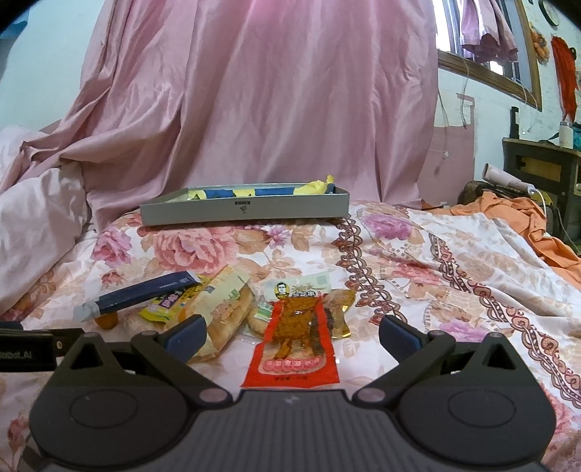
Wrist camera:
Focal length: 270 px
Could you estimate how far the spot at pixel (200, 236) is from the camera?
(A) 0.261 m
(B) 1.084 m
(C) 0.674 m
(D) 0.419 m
(D) 0.419 m
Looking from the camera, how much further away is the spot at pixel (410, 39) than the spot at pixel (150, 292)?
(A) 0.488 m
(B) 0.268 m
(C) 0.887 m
(B) 0.268 m
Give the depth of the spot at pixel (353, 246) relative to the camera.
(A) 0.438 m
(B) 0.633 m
(A) 0.438 m
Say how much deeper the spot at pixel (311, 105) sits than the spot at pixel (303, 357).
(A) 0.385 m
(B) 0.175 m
(A) 0.385 m
